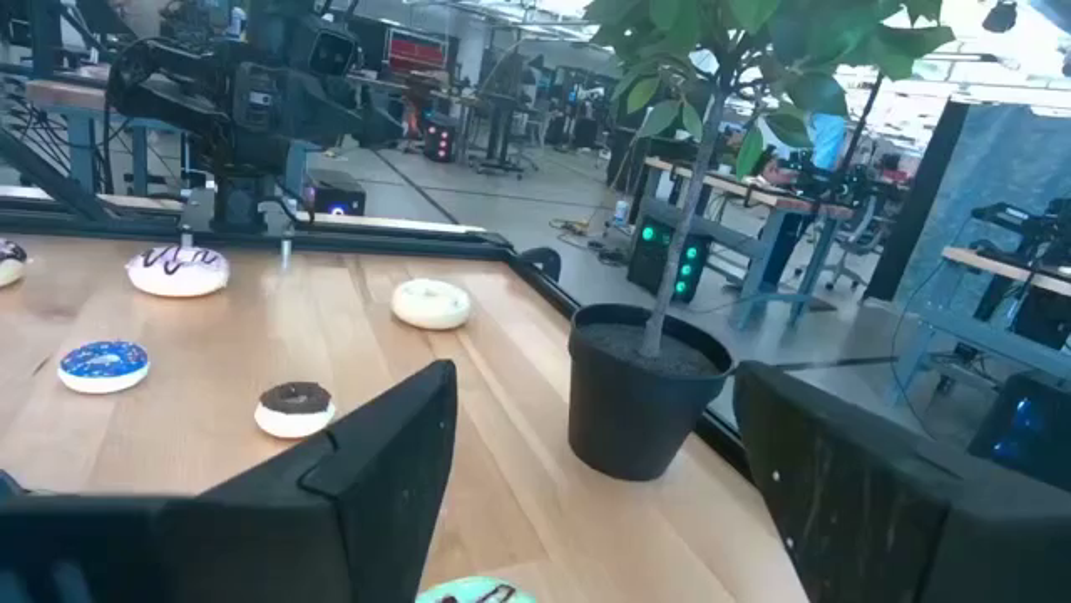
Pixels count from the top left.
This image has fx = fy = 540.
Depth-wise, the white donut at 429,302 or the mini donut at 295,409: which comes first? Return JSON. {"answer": "mini donut"}
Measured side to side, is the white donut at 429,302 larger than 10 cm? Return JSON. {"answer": false}
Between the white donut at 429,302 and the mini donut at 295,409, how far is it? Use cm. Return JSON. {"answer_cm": 22.3}
